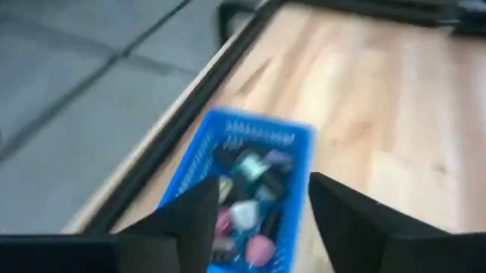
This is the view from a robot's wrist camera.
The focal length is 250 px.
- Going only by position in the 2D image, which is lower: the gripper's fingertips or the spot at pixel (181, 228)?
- The spot at pixel (181, 228)
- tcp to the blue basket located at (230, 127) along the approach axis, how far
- Approximately 16.2 cm
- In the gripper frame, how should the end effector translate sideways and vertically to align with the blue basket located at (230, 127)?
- Left by 2.6 cm, then down by 2.5 cm
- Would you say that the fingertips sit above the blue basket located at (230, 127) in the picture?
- No
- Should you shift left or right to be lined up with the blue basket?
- Left
